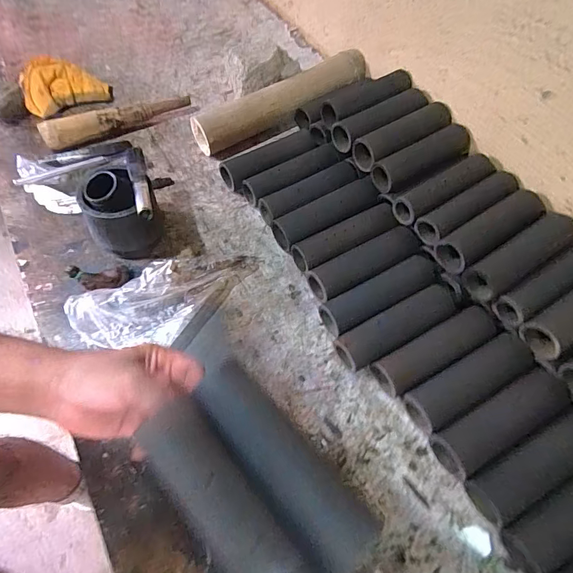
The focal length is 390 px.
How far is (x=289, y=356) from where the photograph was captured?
0.557m

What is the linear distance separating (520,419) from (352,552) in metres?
0.260

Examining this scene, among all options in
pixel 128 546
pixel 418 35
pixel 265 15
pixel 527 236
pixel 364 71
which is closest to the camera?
pixel 128 546

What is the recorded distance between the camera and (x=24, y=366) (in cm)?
29.9

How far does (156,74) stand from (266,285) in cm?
59.4

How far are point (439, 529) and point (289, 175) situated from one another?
56.0 cm

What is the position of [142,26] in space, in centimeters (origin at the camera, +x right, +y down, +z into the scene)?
(-35.8, -64.6, 96.3)

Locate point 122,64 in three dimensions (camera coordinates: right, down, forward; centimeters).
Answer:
(-36.4, -49.4, 86.1)

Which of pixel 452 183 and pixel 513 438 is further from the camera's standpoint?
pixel 452 183

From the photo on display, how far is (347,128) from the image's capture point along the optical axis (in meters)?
0.671

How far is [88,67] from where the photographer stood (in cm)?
87.2

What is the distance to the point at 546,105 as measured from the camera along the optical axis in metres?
0.548

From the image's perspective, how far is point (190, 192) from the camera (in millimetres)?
700

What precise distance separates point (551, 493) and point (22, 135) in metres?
1.003

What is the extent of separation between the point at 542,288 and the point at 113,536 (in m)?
0.620

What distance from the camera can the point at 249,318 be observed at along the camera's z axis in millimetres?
578

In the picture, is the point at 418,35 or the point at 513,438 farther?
the point at 418,35

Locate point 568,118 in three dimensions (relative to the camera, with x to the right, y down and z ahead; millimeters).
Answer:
(387, -231, 531)

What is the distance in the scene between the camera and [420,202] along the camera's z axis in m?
0.606

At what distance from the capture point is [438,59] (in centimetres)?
66.8

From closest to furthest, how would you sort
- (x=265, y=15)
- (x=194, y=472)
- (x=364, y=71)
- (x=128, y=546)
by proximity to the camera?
(x=194, y=472)
(x=128, y=546)
(x=364, y=71)
(x=265, y=15)

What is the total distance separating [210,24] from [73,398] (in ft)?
3.288

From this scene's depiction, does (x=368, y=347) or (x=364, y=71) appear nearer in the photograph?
(x=368, y=347)
